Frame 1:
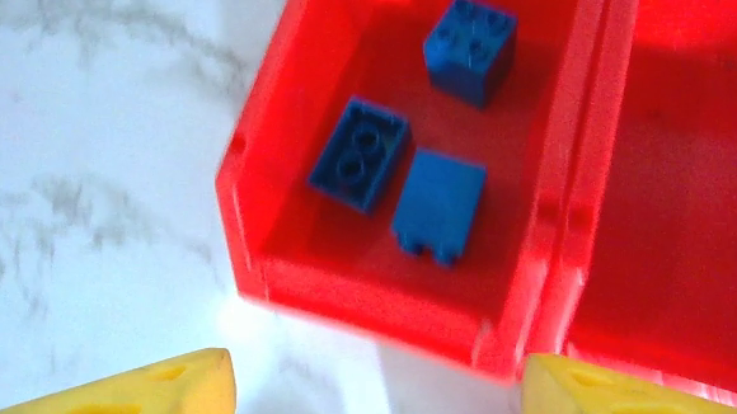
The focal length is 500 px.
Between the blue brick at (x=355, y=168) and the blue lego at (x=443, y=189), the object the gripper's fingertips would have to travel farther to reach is the blue brick.
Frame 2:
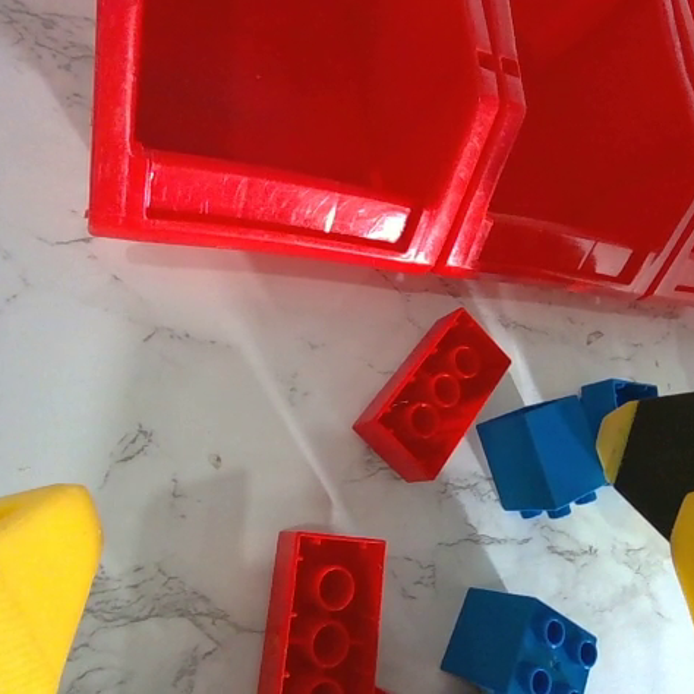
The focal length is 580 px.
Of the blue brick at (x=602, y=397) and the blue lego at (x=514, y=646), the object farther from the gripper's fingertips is the blue brick.
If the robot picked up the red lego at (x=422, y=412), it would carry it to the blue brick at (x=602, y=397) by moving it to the right in the frame.
